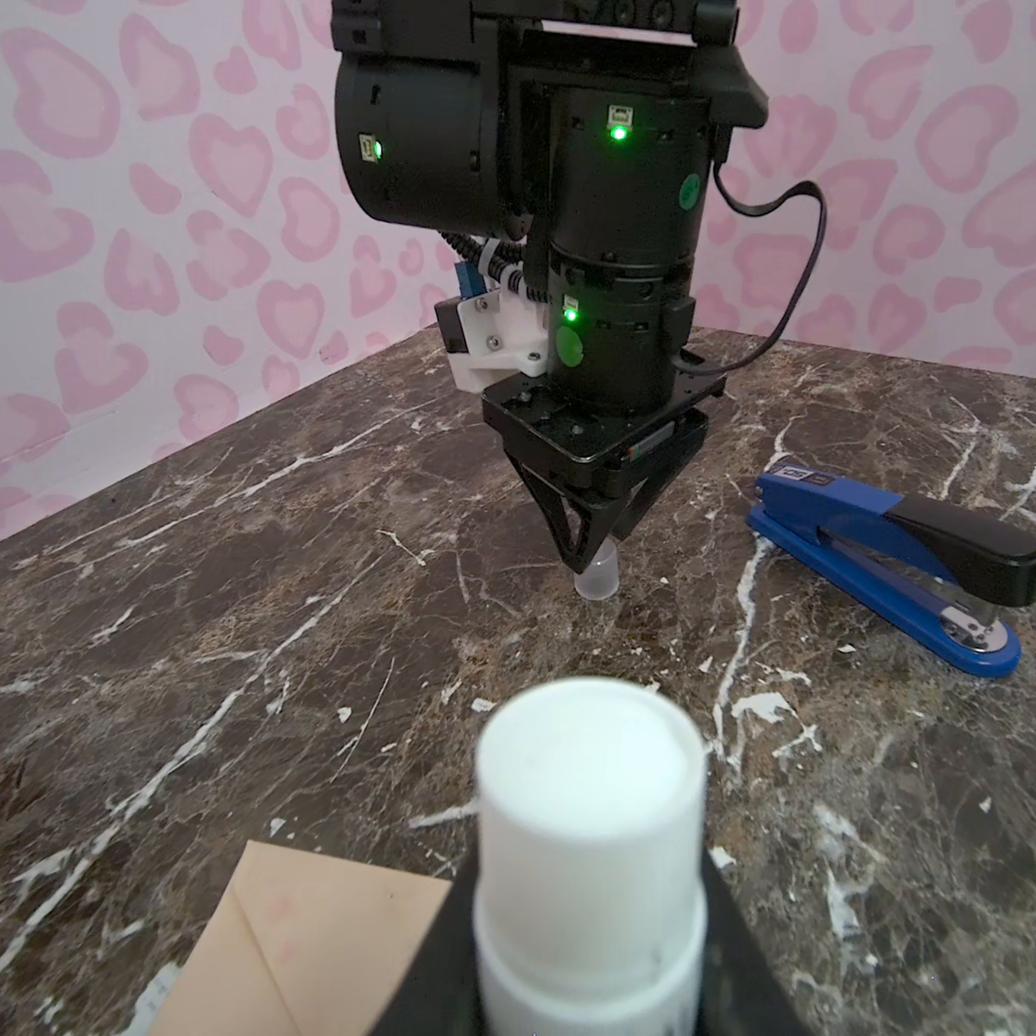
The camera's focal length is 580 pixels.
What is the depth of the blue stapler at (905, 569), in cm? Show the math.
Physical span ≈ 14.2 cm
Endpoints: (749, 519), (1016, 606)
Span in pixels = √((1016 - 749)² + (606 - 519)²) = 281 px
Depth = focal length · physical span / span in pixels = 580 · 14.2 / 281 = 29.3 cm
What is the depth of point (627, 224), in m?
0.19
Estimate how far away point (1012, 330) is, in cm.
53.3
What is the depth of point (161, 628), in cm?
33.9
